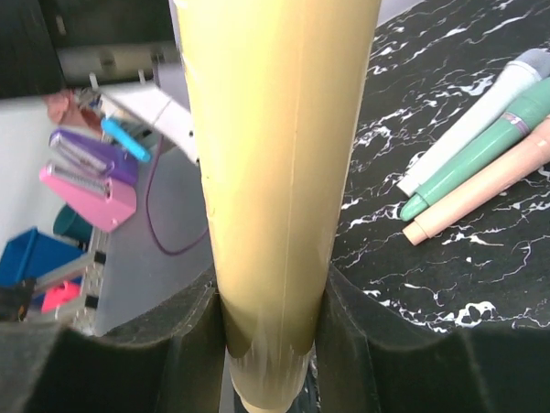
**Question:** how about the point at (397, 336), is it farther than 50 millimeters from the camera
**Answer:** Yes.

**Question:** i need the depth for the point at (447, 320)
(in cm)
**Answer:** 40.0 centimeters.

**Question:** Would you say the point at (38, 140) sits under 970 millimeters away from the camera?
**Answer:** No.

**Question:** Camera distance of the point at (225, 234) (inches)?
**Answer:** Maybe 3.2 inches.

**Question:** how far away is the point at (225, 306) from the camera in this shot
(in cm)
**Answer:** It's 10.6 centimeters away.

